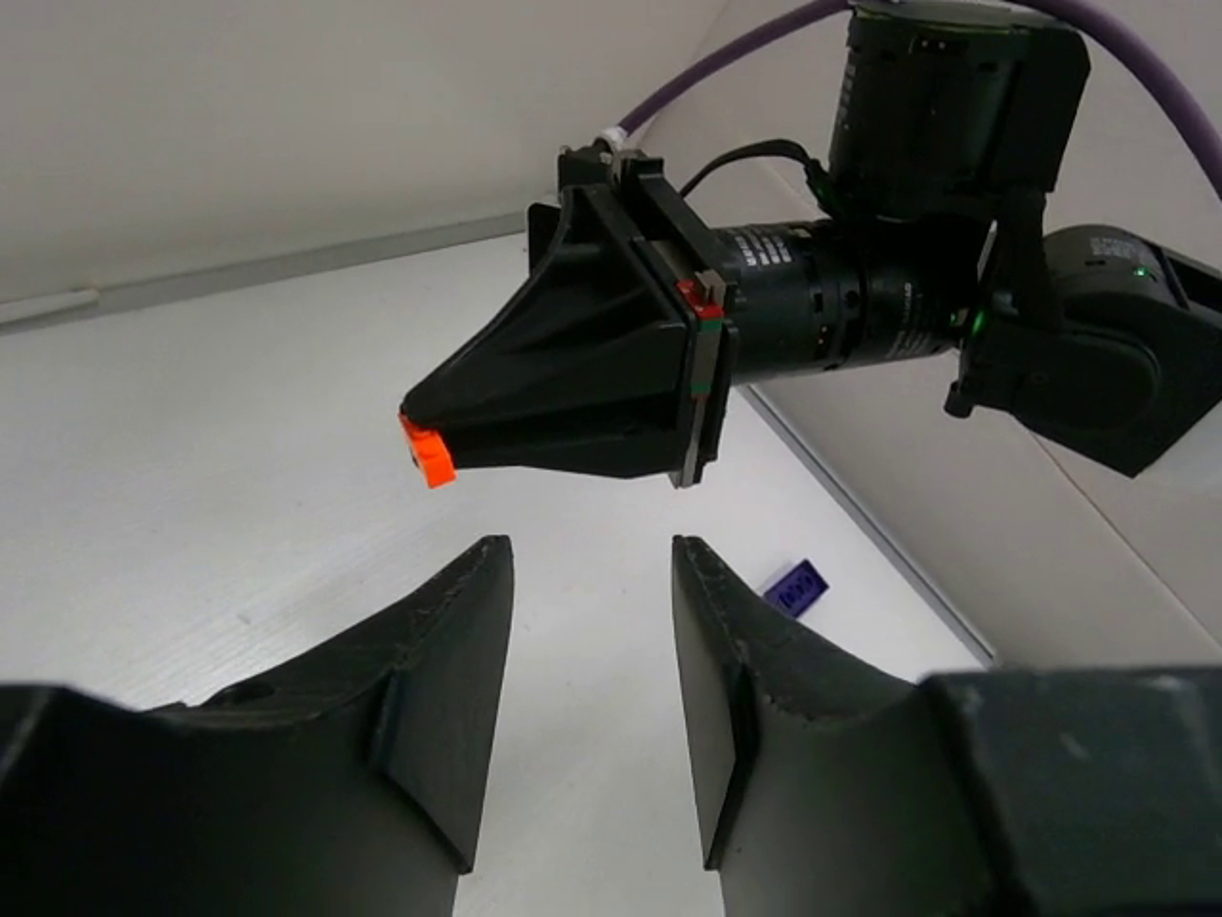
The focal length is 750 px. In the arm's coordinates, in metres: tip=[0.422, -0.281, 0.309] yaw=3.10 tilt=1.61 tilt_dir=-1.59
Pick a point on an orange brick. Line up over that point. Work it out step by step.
Orange brick: pixel (428, 453)
Where the gripper would land: (296, 874)
Offset right in the image ≈ -0.026 m, ignoring height (the point only appears right of the landing spot because of the viewpoint)
Offset up in the image ≈ 0.049 m
Image right, in the arm's axes = (cos(yaw), sin(yaw)) = (cos(3.10), sin(3.10)) = (-0.999, 0.042)
Image up, in the arm's axes = (-sin(yaw), cos(yaw)) = (-0.042, -0.999)
Move = offset right × image right + offset up × image up = -0.026 × (-0.999, 0.042) + 0.049 × (-0.042, -0.999) = (0.024, -0.050) m
Target = tip + move = (0.422, -0.281) + (0.024, -0.050) = (0.446, -0.331) m
Distance to move = √(0.024² + (-0.050)²) = 0.055 m
Lined up before moving (within 0.02 m)? 0.055 ≥ 0.02, so no
